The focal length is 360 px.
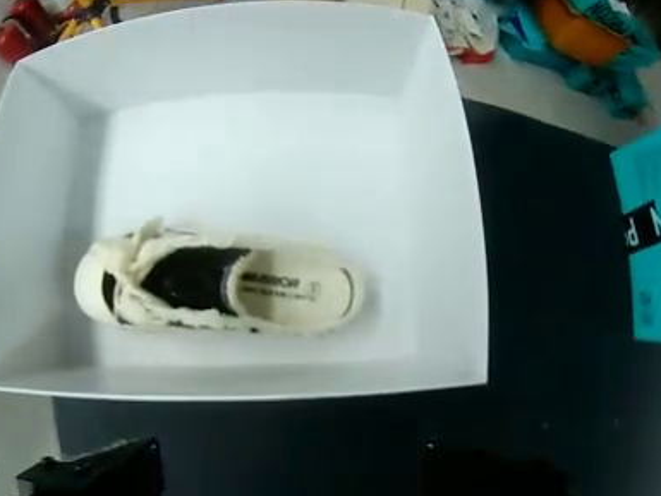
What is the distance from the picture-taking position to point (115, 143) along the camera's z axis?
347 millimetres

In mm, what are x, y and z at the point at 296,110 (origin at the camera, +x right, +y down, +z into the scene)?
(-33, -151, 376)

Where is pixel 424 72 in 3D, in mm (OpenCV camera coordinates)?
(87, -161, 296)

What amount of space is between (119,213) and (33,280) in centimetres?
11.4

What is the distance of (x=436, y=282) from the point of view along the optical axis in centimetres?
29.7

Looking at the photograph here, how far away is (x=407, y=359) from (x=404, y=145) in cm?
21.9

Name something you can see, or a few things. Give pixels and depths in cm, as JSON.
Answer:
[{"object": "white box", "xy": [227, 102], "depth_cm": 37.0}]

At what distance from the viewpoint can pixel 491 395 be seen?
0.347 metres

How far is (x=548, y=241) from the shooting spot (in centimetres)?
39.1

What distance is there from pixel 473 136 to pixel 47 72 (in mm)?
468

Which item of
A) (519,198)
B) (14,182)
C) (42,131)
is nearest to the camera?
(14,182)

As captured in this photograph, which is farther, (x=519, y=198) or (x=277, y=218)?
(x=519, y=198)

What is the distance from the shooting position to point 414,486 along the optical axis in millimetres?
318

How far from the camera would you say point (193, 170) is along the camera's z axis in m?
0.350

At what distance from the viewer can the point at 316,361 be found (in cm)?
33.0

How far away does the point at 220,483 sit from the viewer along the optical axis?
0.967ft

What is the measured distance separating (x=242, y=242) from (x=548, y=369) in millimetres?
371
